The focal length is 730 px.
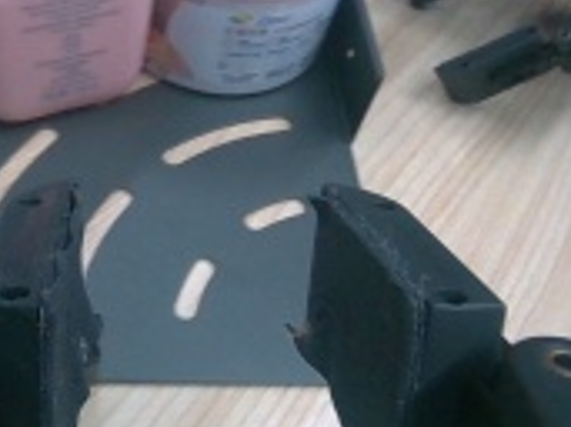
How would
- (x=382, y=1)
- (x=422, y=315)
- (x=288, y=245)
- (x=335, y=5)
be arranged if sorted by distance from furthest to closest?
(x=382, y=1)
(x=335, y=5)
(x=288, y=245)
(x=422, y=315)

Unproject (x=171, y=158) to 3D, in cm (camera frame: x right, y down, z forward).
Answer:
(-4.4, -2.1, 27.7)

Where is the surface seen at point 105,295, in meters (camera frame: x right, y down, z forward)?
(-0.060, 0.028, 0.237)

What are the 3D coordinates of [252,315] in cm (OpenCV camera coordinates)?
(-1.2, 3.4, 24.7)

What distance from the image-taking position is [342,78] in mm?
310

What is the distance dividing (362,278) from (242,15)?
0.190m

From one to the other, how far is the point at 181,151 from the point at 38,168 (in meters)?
0.056

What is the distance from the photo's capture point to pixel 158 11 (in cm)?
26.9

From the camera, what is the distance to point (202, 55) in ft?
0.918

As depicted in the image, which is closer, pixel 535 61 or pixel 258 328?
pixel 258 328

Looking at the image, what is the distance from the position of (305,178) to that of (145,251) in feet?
0.236

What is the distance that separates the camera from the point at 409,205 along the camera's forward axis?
0.966 feet

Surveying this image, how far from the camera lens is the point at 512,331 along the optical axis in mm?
271

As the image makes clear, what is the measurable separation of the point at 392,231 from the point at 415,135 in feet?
0.743

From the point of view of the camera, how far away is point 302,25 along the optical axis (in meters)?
0.282

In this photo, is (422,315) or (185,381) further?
(185,381)

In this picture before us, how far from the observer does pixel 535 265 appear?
0.292 m

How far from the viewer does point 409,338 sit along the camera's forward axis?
81mm

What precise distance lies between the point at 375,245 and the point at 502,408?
2.4 cm

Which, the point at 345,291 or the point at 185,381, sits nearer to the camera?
the point at 345,291

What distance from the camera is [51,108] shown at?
0.863 ft

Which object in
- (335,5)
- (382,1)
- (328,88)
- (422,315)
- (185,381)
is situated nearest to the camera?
(422,315)
